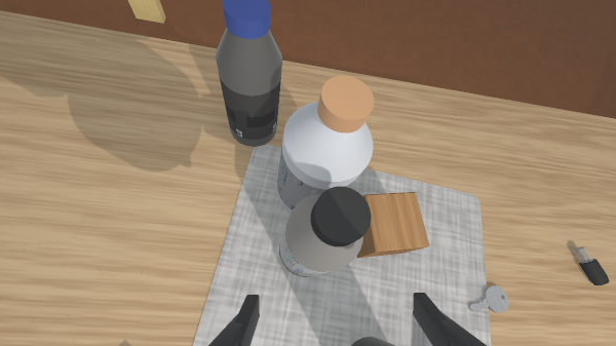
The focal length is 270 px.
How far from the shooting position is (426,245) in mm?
228

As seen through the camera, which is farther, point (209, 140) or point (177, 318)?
point (209, 140)

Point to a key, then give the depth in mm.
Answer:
(492, 300), 265 mm

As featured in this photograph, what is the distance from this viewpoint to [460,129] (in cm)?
35.3

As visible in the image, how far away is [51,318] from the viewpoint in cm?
21.3

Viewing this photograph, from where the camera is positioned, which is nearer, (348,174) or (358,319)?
(348,174)

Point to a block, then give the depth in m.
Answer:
(393, 225), 0.231 m

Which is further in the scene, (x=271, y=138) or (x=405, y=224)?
(x=271, y=138)

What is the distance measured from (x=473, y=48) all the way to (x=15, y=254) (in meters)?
2.123

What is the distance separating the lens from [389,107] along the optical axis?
34.9 cm

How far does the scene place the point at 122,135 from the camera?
0.281 metres

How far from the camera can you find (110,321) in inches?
8.58

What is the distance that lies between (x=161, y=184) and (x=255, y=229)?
0.101m

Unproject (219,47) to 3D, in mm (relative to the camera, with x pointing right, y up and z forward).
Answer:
(-65, 92, 204)

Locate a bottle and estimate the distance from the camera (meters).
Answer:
(331, 225), 0.135 meters

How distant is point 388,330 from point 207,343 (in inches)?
6.17

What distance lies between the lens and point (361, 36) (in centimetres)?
157.5

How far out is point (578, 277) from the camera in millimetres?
295

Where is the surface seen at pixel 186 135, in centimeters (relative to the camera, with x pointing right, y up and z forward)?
(-12.8, 4.0, 29.1)

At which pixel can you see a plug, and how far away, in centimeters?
(591, 267), 28.9 centimeters

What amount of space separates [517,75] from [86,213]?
2.157 m
